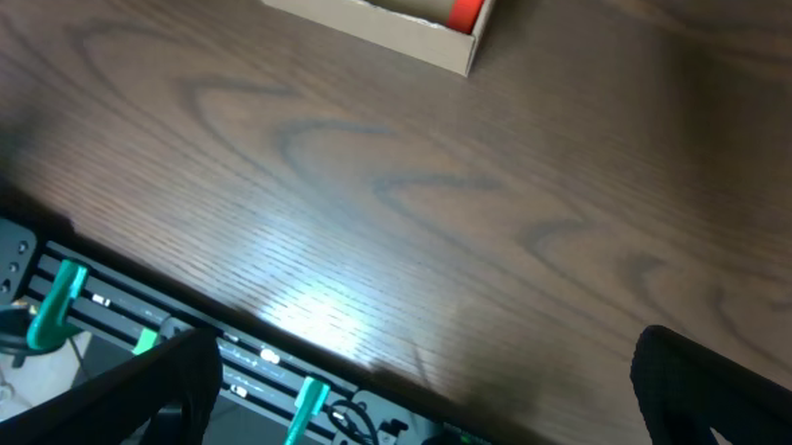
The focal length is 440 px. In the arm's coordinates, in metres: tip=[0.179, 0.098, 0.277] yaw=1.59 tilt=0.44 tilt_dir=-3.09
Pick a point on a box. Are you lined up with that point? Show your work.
Box: pixel (318, 0)
Going straight down, the gripper lands at: (431, 243)
Error right in the picture ≈ -0.082 m
Error up in the picture ≈ 0.184 m
Picture right, in the arm's axes = (cos(yaw), sin(yaw)) = (cos(1.59), sin(1.59)) = (-0.019, 1.000)
Picture up, in the arm's axes = (-sin(yaw), cos(yaw)) = (-1.000, -0.019)
Move = error right × picture right + error up × picture up = -0.082 × (-0.019, 1.000) + 0.184 × (-1.000, -0.019) = (-0.182, -0.085) m
Target = tip + move = (0.179, 0.098) + (-0.182, -0.085) = (-0.003, 0.013) m
Distance to move = √((-0.182)² + (-0.085)²) = 0.201 m
Lined up (within 0.02 m)? 0.201 ≥ 0.02, so no
